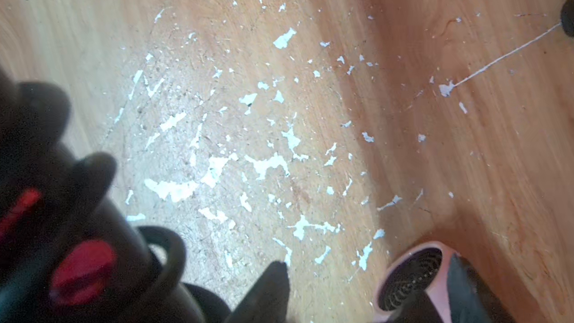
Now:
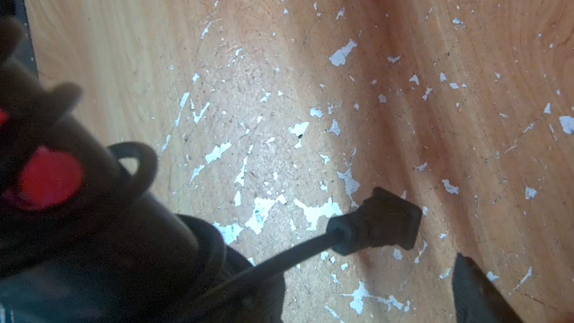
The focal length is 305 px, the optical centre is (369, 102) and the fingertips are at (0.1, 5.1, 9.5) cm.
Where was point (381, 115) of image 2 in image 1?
[316, 86]
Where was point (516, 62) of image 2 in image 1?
[411, 48]
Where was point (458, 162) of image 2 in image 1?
[373, 119]
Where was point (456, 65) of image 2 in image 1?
[370, 49]
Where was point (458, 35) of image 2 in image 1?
[371, 28]
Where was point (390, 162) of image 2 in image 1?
[323, 121]
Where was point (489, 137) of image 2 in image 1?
[394, 100]
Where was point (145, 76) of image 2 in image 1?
[95, 55]
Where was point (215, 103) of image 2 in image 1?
[169, 79]
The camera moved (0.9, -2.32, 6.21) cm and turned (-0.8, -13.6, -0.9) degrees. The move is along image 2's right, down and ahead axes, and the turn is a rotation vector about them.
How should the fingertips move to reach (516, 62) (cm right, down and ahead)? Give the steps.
Match in image 1: (411, 48)
Lens distortion: small
Corrected for the turn = (411, 48) rotated by (0.8, 13.6, 0.9) degrees = (490, 41)
Parallax in x = 490 - 516 = -26 px
Pixels from centre = 490 - 369 = 121 px
Depth = (focal length * move right - pixels from centre * move ahead) / parallax = (305 * 0.9 - 121 * 6.21) / (-26) = (274.5 - 751.41) / (-26) = -476.91 / (-26) = 18.3 cm
Right of the camera: about 8.8 cm
Down from the camera: about -2.2 cm
Offset = (right, down, depth) - fingertips = (8.8, -2.2, 18.3) - (0.1, 5.1, 9.5) = (8.7, -7.3, 8.8) cm
Between the fingers? no
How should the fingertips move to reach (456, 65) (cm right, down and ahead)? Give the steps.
Match in image 1: (370, 49)
Lens distortion: small, but non-square pixels can throw off triangulation
Depth: about 18.7 cm
Right of the camera: about 5.3 cm
Down from the camera: about -2.1 cm
Offset = (right, down, depth) - fingertips = (5.3, -2.1, 18.7) - (0.1, 5.1, 9.5) = (5.2, -7.2, 9.2) cm
Between the fingers? no
